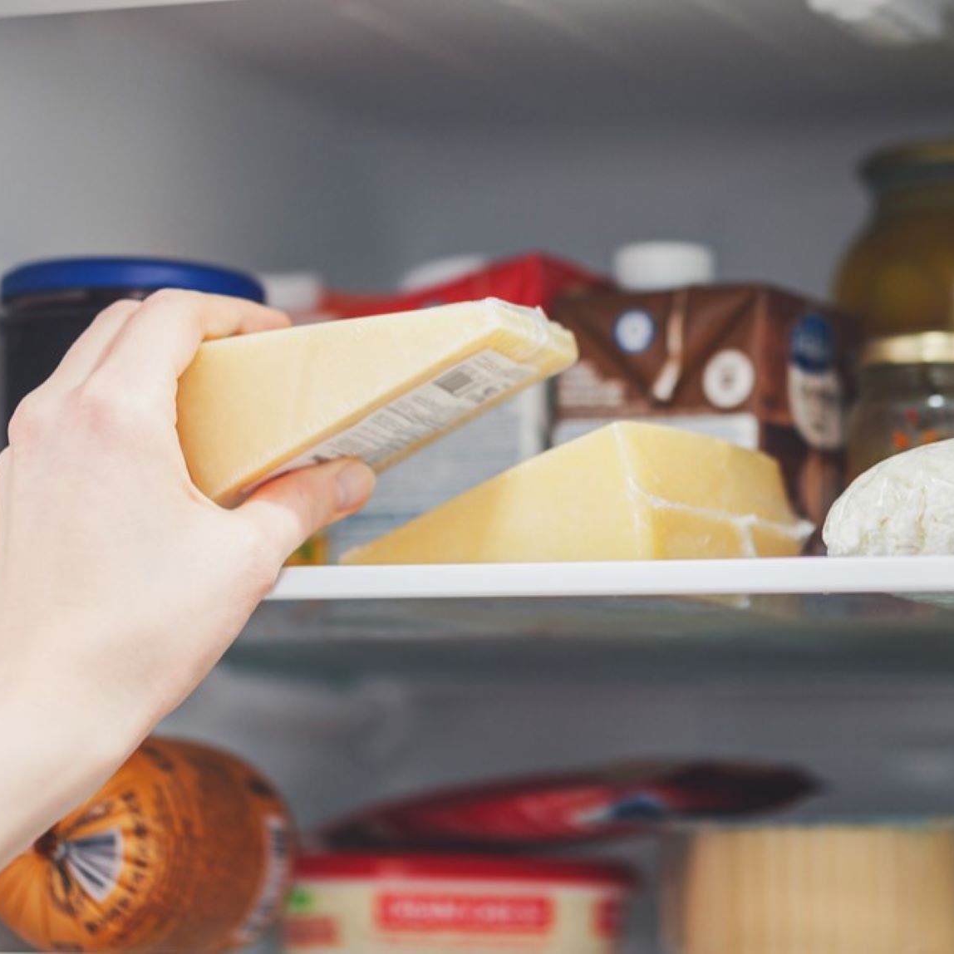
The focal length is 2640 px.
Report the point-to-point distance between the brown carton at (716, 374) and the plastic wrapped cheese at (355, 388).
[a] 16.3cm [b] 35.3cm
a

Between the wedge of hard cheese at (612, 506) and the spot at (582, 178), which is at greater depth?
[a] the wedge of hard cheese at (612, 506) [b] the spot at (582, 178)
b

What's the depth to the brown carton?
[a] 19.3cm [b] 90.7cm [c] 196.5cm [d] 41.9cm
b

What is the distance between the camera and the blue lid jar at (80, 298)?
[a] 171.2cm [b] 87.6cm
b

What's the distance from my viewpoint to the plastic wrapped cheese at (355, 388)?
[a] 158.4cm [b] 317.5cm [c] 79.0cm
c

